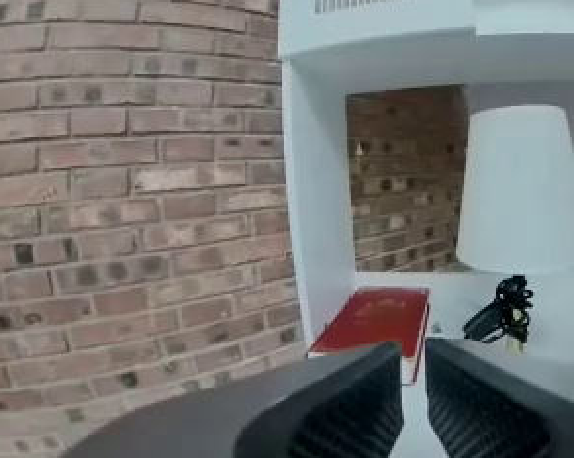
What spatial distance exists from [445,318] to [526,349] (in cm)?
18.4

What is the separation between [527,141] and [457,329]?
1.375 feet

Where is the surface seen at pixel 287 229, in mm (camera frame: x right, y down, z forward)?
(-1, 3, 743)

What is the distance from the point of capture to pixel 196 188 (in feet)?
2.17

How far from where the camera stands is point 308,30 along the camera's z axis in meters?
0.39

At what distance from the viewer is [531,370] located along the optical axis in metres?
0.06

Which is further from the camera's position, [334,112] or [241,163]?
[241,163]

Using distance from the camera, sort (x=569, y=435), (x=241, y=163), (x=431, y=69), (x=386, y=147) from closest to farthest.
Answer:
(x=569, y=435) → (x=431, y=69) → (x=241, y=163) → (x=386, y=147)

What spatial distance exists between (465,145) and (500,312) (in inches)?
33.94

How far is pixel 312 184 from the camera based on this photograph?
51.3 centimetres

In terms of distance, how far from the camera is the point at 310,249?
0.51 metres

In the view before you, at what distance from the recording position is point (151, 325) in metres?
0.67

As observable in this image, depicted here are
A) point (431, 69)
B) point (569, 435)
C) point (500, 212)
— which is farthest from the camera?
point (431, 69)

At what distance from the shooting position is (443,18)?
0.935 feet

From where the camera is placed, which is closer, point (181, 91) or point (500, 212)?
point (500, 212)

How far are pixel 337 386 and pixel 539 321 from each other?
1.927 ft

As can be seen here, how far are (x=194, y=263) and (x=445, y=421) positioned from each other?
2.109ft

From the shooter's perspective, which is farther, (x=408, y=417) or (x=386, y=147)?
(x=386, y=147)

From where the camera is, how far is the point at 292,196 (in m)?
0.47

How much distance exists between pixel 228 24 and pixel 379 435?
766 mm

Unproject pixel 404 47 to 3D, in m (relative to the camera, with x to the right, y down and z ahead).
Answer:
(0.152, -0.263, 0.353)

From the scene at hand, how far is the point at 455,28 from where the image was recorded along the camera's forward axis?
28.0cm

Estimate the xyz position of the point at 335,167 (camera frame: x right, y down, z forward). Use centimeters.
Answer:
(9.6, -12.6, 60.1)
